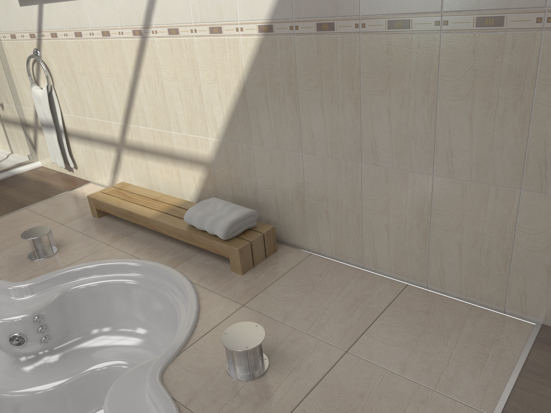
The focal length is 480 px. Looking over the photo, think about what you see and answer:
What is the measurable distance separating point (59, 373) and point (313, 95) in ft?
5.79

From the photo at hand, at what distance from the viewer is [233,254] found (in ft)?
7.16

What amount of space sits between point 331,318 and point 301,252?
0.53 m

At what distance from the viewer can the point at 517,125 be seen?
153cm

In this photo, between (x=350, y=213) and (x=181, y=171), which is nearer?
(x=350, y=213)

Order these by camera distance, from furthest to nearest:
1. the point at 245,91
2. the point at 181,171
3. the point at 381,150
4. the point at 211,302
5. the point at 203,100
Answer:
the point at 181,171 → the point at 203,100 → the point at 245,91 → the point at 211,302 → the point at 381,150

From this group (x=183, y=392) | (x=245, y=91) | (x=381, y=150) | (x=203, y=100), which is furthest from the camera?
(x=203, y=100)

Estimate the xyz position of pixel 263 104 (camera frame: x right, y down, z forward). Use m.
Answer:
(-0.05, -0.47, 2.18)

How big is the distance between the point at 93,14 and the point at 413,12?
195 cm

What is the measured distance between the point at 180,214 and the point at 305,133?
2.83 feet

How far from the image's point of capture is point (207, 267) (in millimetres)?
2292

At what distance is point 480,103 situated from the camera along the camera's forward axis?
1.58 m

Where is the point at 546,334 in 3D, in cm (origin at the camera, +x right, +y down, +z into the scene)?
(96, 45, 168)

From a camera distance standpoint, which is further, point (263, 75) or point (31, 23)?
point (31, 23)

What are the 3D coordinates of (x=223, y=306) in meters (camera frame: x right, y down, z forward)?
(-0.22, 0.42, 2.00)

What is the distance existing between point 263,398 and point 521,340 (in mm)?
918

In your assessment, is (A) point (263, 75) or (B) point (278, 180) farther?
(B) point (278, 180)

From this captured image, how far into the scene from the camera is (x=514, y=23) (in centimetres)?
143

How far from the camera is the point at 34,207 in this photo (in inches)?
125

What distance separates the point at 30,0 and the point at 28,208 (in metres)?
1.37

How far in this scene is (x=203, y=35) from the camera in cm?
226

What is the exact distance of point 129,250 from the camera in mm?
2521

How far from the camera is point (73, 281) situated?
237cm
